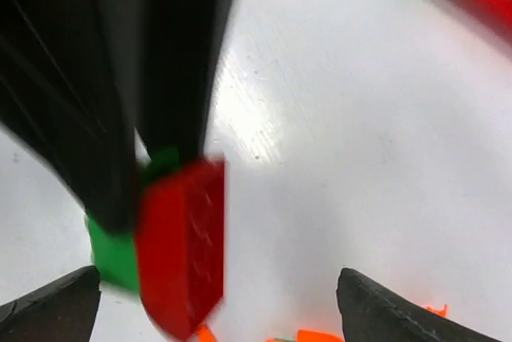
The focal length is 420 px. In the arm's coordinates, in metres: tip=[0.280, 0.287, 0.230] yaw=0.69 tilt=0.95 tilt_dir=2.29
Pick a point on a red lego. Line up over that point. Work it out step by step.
Red lego: at (179, 238)
Spot straight below the gripper: (217, 276)
Error right in the picture ≈ -0.009 m
Error up in the picture ≈ 0.013 m
Picture right, in the arm's axes = (cos(yaw), sin(yaw)) = (cos(0.69), sin(0.69)) = (0.771, 0.637)
Picture up, in the arm's axes = (-sin(yaw), cos(yaw)) = (-0.637, 0.771)
Move = error right × picture right + error up × picture up = -0.009 × (0.771, 0.637) + 0.013 × (-0.637, 0.771) = (-0.015, 0.004) m
Goal = tip + move = (0.280, 0.287) + (-0.015, 0.004) = (0.265, 0.291) m
Distance to move = √((-0.015)² + 0.004²) = 0.016 m
Lined up before the move (within 0.02 m)? 0.016 < 0.02, so yes
